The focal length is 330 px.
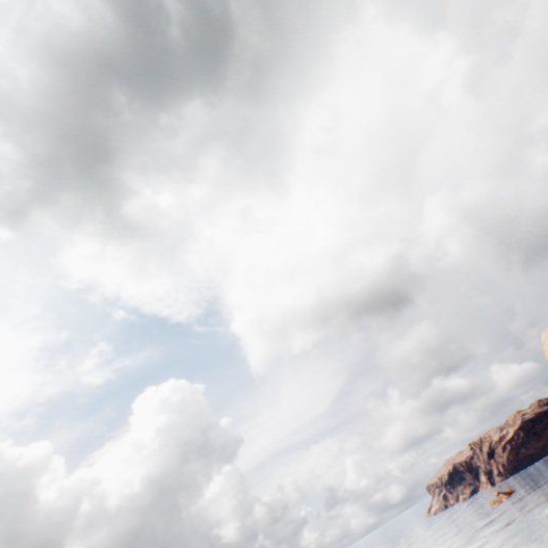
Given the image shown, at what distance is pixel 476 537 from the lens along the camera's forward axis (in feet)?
222

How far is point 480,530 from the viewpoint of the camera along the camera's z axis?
70.4m

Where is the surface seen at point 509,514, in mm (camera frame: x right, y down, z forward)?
(50783, 51090, 69207)

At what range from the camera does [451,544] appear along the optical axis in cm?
7573

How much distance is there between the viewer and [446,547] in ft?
249

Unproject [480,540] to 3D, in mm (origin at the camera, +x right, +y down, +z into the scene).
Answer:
(40749, 51511, 63494)

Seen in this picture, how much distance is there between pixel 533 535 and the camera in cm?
4817

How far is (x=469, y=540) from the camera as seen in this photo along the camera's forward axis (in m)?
69.1

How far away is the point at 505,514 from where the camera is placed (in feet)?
232

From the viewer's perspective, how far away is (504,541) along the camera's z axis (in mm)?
53947

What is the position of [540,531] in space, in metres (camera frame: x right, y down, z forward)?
(39.82, 38.05, 47.73)

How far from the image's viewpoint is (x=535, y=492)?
7307 centimetres
